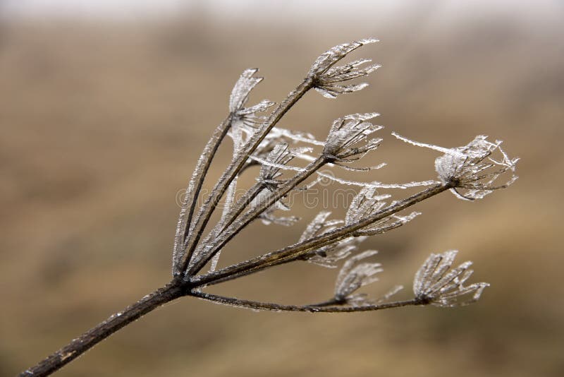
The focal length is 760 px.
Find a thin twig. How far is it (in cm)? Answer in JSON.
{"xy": [302, 306], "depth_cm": 13.2}
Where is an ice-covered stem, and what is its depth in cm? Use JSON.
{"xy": [313, 243], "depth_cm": 12.6}
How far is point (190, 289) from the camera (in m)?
0.127
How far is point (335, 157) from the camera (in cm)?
13.3
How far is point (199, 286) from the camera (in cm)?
12.8
